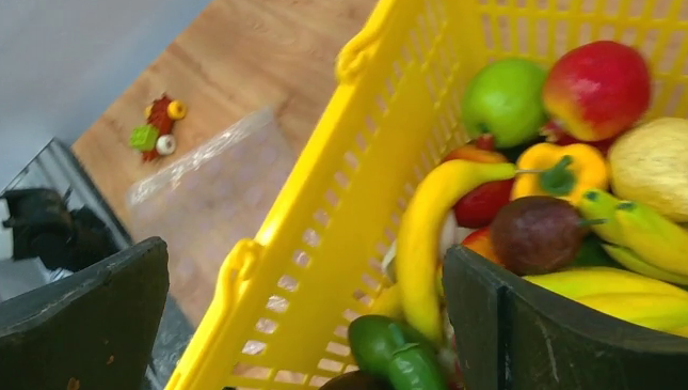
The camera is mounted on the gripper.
### Find the depth of the point at (53,277).
around 0.661m

### How far is the point at (226,71) away from the point at (53,277)?
around 0.410m

### From where the camera is, is the point at (319,303) the more distant one compared to the point at (226,71)?
no

### depth of the point at (466,212)
around 0.378m

